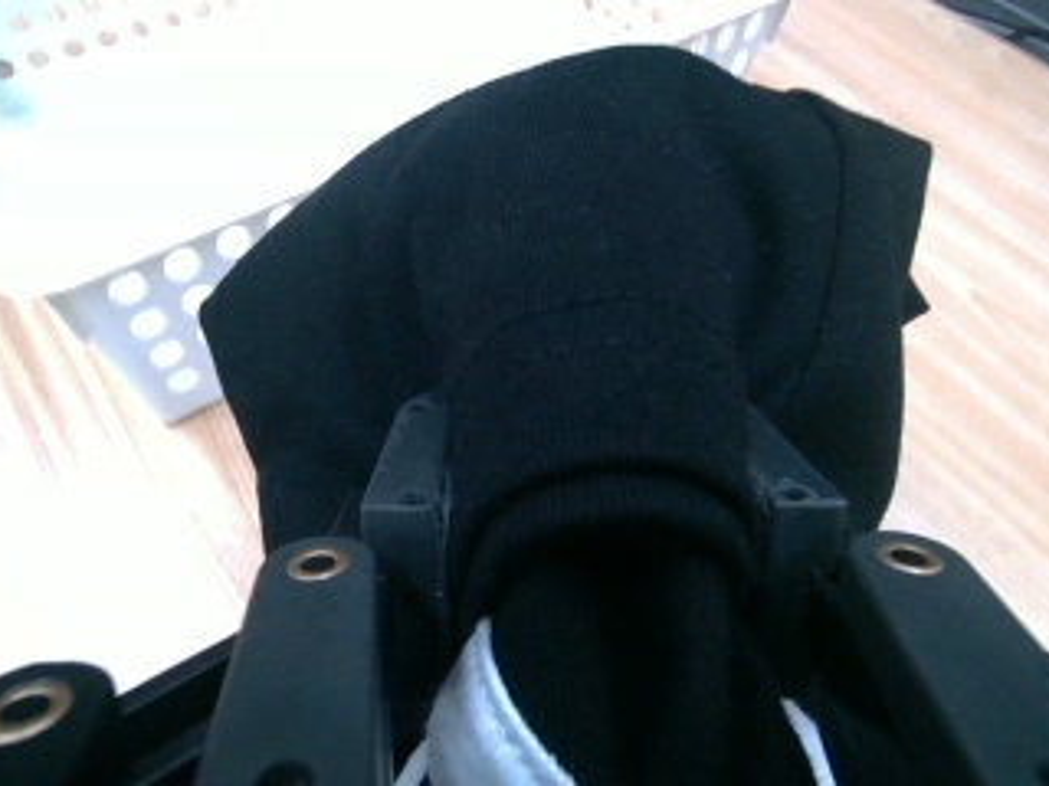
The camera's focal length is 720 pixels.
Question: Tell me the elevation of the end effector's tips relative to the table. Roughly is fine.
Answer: The drop is 12cm.

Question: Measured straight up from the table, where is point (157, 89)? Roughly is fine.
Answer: It's 0cm up.

